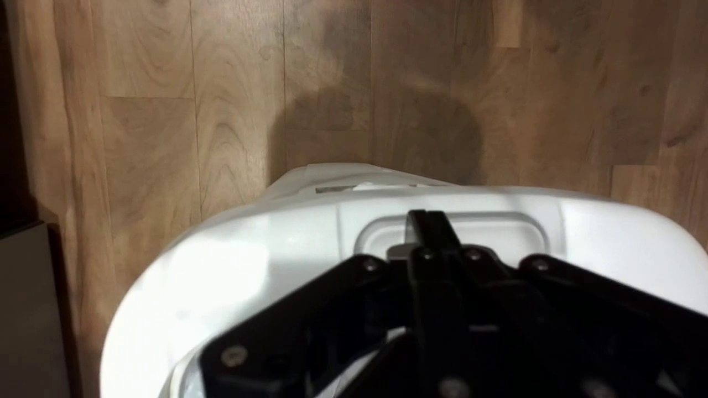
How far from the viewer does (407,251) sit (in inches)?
5.92

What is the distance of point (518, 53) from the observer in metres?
0.756

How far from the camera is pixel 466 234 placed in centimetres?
17.9

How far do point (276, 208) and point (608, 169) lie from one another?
0.847m

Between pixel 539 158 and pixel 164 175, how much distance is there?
70.2 cm

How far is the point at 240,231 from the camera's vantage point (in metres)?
0.170

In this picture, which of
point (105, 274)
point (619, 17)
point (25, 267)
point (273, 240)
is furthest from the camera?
point (619, 17)

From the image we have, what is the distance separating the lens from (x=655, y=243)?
0.630ft

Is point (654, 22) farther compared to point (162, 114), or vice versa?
point (654, 22)

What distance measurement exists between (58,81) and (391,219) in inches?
28.56

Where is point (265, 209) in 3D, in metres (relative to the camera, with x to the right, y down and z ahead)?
(-0.040, 0.004, 0.179)

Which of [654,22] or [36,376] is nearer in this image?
[36,376]

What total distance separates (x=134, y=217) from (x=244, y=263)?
0.646 m

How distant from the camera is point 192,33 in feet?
2.217

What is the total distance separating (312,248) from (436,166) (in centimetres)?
63.0

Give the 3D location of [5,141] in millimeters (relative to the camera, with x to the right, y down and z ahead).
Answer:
(-576, -97, 666)

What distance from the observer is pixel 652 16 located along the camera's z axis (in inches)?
30.73

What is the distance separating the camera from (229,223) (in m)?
0.172

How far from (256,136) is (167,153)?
0.154 meters

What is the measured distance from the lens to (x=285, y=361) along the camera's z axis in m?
0.087

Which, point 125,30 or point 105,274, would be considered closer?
point 125,30

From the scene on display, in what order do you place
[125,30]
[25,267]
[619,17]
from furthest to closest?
[619,17]
[125,30]
[25,267]

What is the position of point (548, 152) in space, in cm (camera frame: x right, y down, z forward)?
(37.7, -9.5, 79.8)
